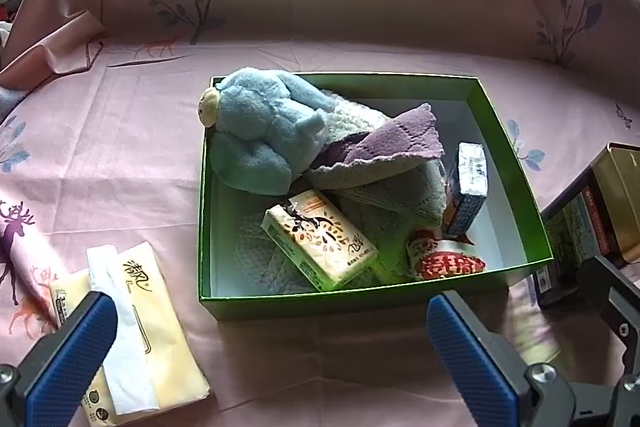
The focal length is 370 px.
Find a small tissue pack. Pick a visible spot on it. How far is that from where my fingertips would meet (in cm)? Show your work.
Where the fingertips would meet: at (275, 285), depth ≈ 13.1 cm
Small tissue pack: at (318, 238), depth ≈ 25.4 cm
Ahead = object depth − fingertip depth = 25.4 − 13.1 = 12.3 cm
Right of the fingertips ≈ 2.9 cm
Down from the fingertips ≈ -0.1 cm
Total distance = √(ahead² + right² + down²) = √(12.3² + 2.9² + (-0.1)²) = 12.6 cm
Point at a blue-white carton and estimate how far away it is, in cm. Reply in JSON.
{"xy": [470, 181], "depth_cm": 26.4}
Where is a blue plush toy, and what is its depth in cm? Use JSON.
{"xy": [270, 132], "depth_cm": 27.3}
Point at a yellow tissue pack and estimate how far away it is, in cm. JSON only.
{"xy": [136, 326], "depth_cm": 22.3}
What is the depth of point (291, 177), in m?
0.277
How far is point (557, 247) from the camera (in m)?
0.260
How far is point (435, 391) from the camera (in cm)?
24.4
